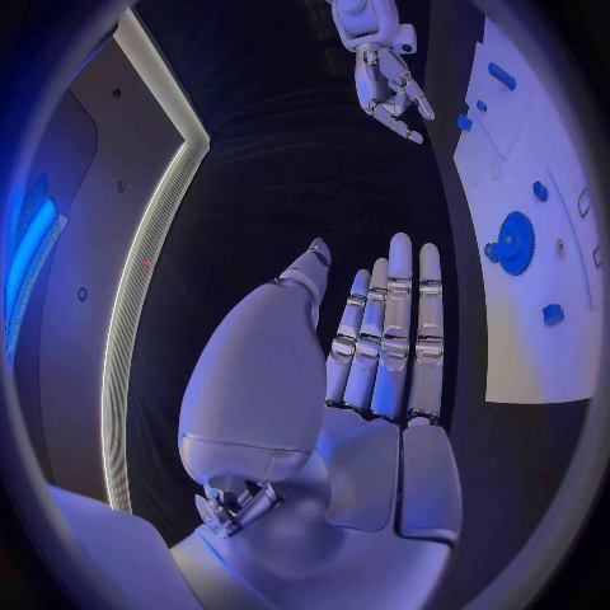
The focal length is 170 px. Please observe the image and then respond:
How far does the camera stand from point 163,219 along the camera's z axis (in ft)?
2.90

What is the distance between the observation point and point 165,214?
2.926ft

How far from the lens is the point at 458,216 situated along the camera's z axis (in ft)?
0.90

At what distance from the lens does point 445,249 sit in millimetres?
307

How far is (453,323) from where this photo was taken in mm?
259

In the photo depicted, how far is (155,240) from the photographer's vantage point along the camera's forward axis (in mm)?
863

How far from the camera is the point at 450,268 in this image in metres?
0.29

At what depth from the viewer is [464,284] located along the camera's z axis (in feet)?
0.82

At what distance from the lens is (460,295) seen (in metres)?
0.26
